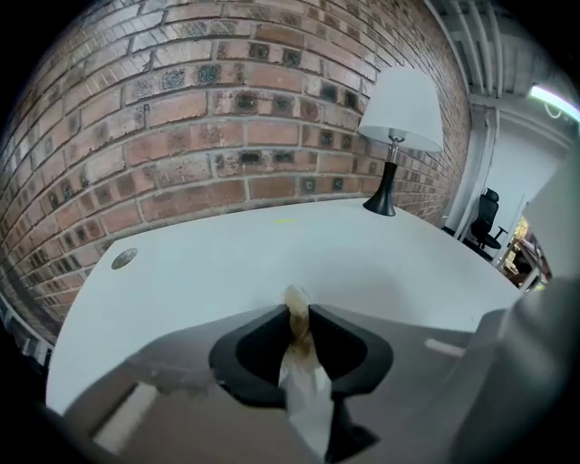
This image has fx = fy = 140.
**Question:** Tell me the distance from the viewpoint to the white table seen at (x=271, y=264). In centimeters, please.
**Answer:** 16.8 cm

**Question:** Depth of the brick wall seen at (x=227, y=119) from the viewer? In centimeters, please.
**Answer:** 19.5 cm

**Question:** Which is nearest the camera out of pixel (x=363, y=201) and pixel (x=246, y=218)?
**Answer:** pixel (x=246, y=218)

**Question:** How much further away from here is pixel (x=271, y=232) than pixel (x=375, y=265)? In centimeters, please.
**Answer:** 6.2 cm

